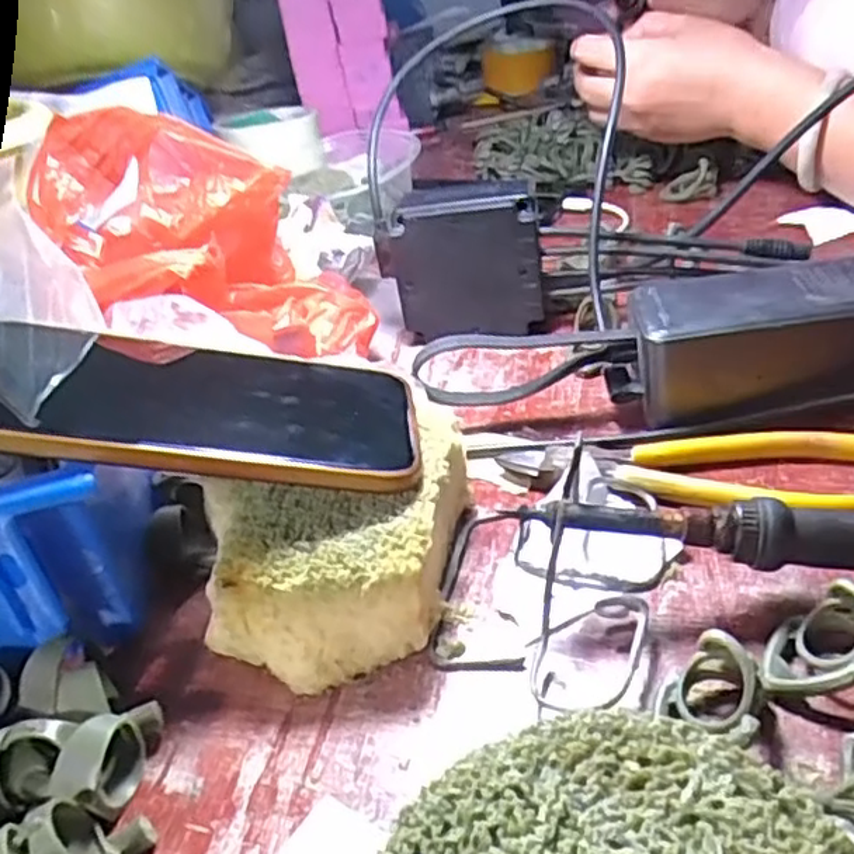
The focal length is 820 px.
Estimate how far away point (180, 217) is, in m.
0.350
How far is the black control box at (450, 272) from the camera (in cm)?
44.9
